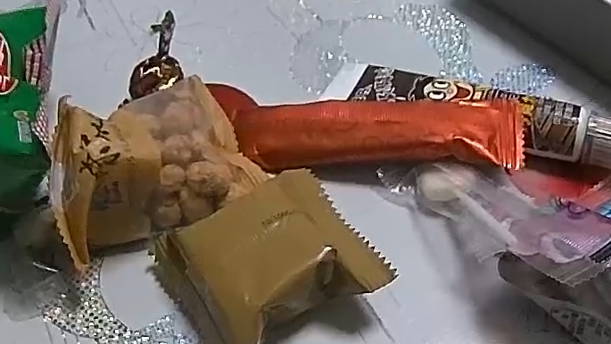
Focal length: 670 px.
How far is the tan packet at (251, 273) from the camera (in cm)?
22.0
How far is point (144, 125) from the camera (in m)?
0.232
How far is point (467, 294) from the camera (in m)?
0.217
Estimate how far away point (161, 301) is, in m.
0.229
